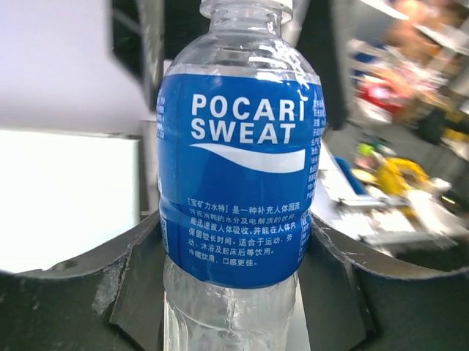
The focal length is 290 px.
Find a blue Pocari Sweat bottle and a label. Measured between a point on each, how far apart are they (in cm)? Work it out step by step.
Blue Pocari Sweat bottle: pixel (242, 115), depth ≈ 8.3 cm
Label: pixel (239, 137), depth ≈ 8.5 cm
Difference in the image plane ≈ 0.6 cm
Depth difference = 8.5 - 8.3 = 0.2 cm
Total distance = √(difference in the image plane² + depth difference²) = √(0.6² + 0.2²) = 0.6 cm
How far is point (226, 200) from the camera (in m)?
0.091
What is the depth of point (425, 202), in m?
0.902
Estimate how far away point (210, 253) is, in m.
0.097
